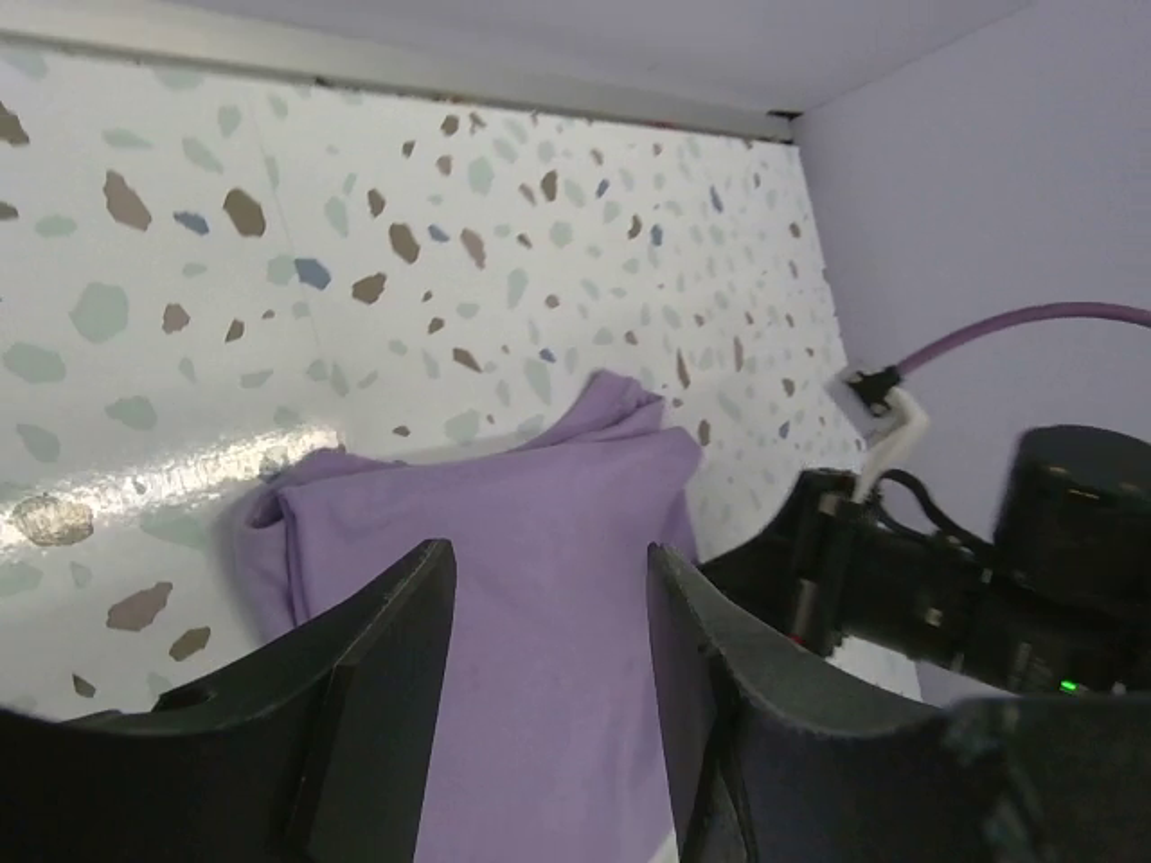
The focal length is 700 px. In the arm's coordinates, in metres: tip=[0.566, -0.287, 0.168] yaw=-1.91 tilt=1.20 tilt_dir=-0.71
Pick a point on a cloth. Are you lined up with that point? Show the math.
Cloth: at (545, 772)
Going straight down, the gripper lands at: (275, 564)
Gap right in the picture ≈ 0.146 m
Gap up in the picture ≈ -0.097 m
Picture right, in the arm's axes = (cos(yaw), sin(yaw)) = (cos(-1.91), sin(-1.91)) = (-0.333, -0.943)
Picture up, in the arm's axes = (-sin(yaw), cos(yaw)) = (0.943, -0.333)
Move = gap right × picture right + gap up × picture up = 0.146 × (-0.333, -0.943) + (-0.097) × (0.943, -0.333) = (-0.140, -0.105) m
New position = tip + move = (0.566, -0.287) + (-0.140, -0.105) = (0.426, -0.392) m
Length of the move = √((-0.140)² + (-0.105)²) = 0.175 m
Lined up (within 0.02 m)? 0.175 ≥ 0.02, so no
